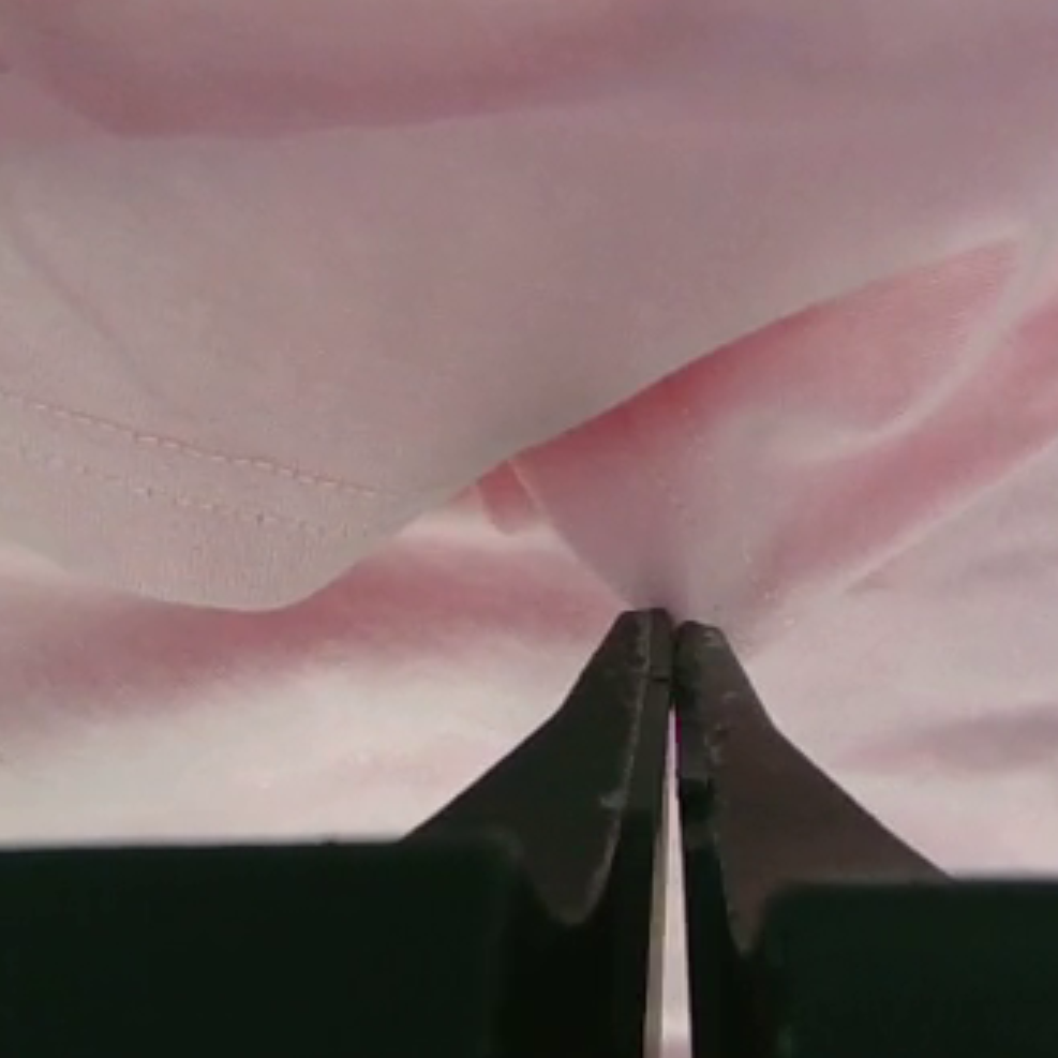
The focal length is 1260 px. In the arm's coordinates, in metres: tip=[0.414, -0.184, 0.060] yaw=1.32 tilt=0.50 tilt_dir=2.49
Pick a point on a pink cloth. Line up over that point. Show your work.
Pink cloth: at (1027, 220)
Where the gripper would land: (628, 532)
Offset right in the image ~ 0.055 m
Offset up in the image ~ 0.044 m
Image right, in the arm's axes = (cos(yaw), sin(yaw)) = (cos(1.32), sin(1.32)) = (0.248, 0.969)
Image up, in the arm's axes = (-sin(yaw), cos(yaw)) = (-0.969, 0.248)
Move = offset right * image right + offset up * image up = 0.055 * (0.248, 0.969) + 0.044 * (-0.969, 0.248) = (-0.029, 0.064) m
Target = tip + move = (0.414, -0.184) + (-0.029, 0.064) = (0.385, -0.120) m
Distance to move = sqrt((-0.029)**2 + 0.064**2) = 0.070 m
Lined up to begin with (within 0.02 m)? 0.070 >= 0.02, so no
